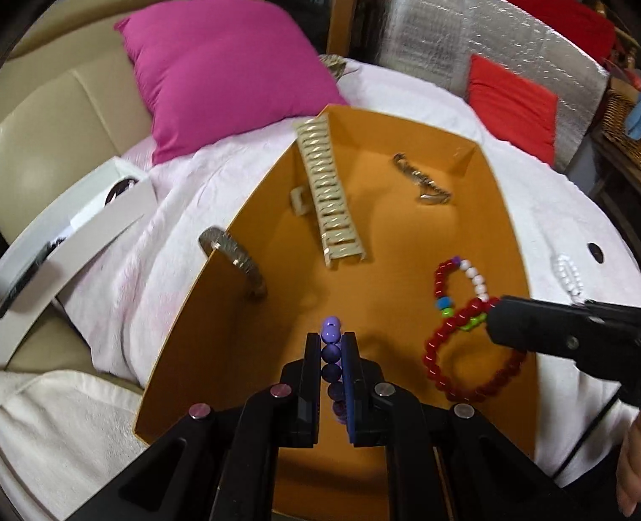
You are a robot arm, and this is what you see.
| estimated depth of the point at (539, 302) (inches) | 3.0 |
| farther item, the point at (121, 328) vs the point at (476, 249) | point at (476, 249) |
| the point at (501, 135) z distance from camera (inches) | 25.0 |
| distance camera to the point at (197, 226) (inches) | 9.0 |
| camera range to the point at (428, 225) (inches) | 9.3 |
| viewer distance to the point at (213, 223) (inches) | 9.1 |
